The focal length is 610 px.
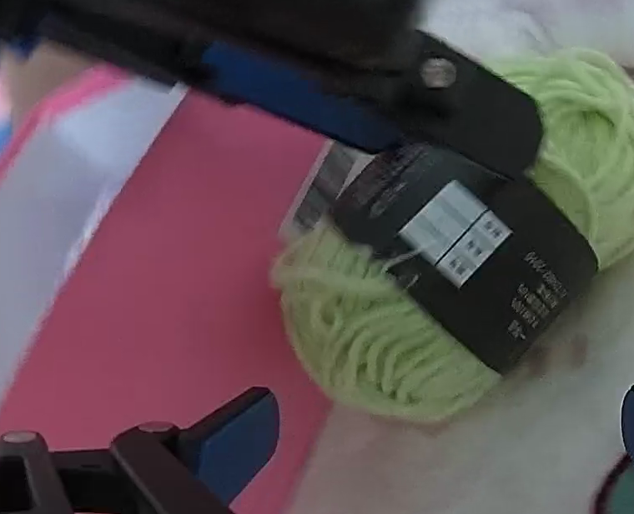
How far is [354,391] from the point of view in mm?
164

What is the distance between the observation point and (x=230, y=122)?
193 millimetres

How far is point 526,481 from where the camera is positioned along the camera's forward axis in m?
0.160

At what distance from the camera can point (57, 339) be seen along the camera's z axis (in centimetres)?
15.7

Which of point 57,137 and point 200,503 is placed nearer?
point 200,503

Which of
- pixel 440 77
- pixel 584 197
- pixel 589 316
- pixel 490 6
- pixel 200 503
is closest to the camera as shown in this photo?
pixel 200 503

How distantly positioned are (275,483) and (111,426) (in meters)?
0.068

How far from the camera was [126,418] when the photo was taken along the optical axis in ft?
0.563

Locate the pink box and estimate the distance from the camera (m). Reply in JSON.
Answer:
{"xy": [188, 247], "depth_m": 0.185}

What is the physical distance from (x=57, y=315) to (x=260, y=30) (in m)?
0.115

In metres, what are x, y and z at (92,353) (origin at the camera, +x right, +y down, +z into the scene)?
(-0.063, 0.026, 0.164)

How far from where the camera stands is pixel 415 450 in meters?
0.193

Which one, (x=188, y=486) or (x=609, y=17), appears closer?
(x=188, y=486)

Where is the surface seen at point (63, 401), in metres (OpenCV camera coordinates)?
(-0.071, 0.039, 0.159)

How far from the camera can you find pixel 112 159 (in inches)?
16.04

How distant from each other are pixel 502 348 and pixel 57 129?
0.367 metres

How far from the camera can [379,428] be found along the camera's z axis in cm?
20.8

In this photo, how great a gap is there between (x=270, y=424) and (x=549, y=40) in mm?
190
